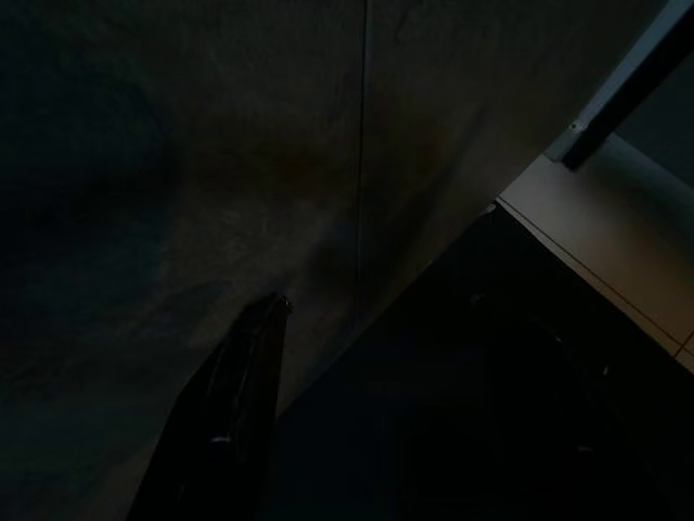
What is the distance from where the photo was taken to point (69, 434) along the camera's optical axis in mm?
160

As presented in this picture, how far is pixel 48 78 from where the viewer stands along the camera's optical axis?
65mm

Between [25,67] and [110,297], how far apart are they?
69mm

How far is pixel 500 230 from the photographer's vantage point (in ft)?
2.804

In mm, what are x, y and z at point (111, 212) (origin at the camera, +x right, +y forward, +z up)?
(-51, 95, 10)

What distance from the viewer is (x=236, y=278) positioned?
0.566ft

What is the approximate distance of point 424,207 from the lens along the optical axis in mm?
351

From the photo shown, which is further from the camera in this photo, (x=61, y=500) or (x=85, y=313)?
(x=61, y=500)

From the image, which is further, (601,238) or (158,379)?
(601,238)

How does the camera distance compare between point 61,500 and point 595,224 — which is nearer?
point 61,500

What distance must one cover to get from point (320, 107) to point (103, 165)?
0.216 feet

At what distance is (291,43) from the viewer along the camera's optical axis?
0.101m

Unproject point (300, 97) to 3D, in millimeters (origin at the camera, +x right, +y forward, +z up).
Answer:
(-13, 119, 44)

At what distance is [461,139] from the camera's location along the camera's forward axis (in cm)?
27.9

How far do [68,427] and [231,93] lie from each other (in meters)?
0.133

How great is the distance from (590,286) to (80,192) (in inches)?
35.17

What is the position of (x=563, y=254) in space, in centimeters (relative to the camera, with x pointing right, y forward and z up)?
(40.8, 84.2, 1.1)

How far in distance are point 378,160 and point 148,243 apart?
0.114 metres

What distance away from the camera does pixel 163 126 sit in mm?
89

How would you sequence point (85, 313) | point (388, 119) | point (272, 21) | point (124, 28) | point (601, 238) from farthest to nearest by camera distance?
point (601, 238), point (388, 119), point (85, 313), point (272, 21), point (124, 28)

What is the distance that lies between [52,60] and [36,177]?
0.021 metres

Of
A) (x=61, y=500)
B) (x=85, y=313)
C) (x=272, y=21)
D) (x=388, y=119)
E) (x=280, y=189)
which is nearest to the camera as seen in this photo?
(x=272, y=21)

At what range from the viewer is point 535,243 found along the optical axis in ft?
2.784
